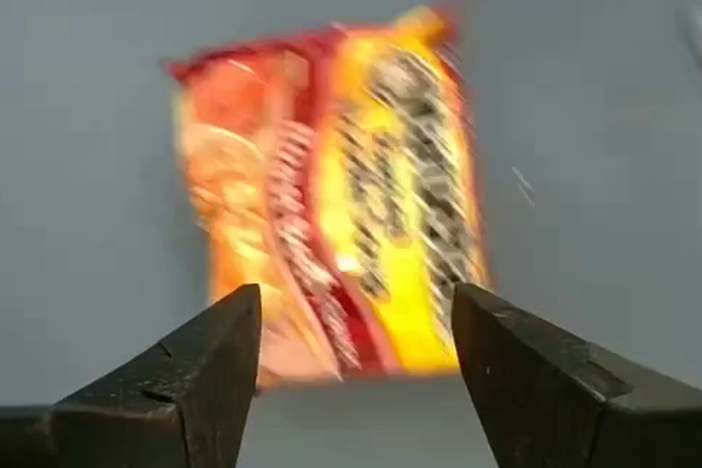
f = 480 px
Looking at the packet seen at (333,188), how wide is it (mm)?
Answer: 93
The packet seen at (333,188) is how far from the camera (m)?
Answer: 0.155
